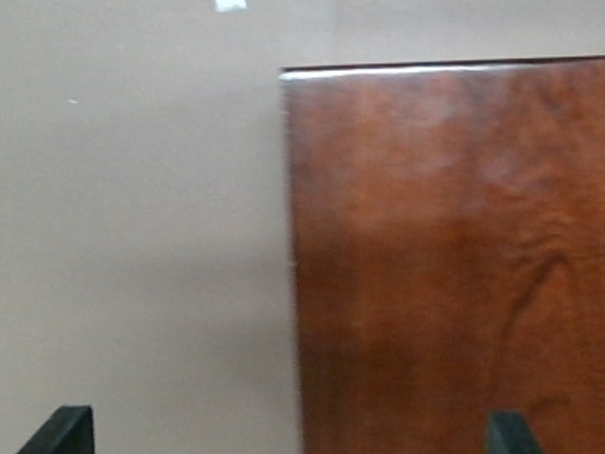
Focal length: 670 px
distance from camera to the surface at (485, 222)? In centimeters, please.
38.3
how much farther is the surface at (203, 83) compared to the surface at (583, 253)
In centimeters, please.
19.7
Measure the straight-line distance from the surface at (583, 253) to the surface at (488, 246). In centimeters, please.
5.6
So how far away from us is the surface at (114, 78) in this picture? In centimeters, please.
58.4
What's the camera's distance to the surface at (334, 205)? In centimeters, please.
38.4
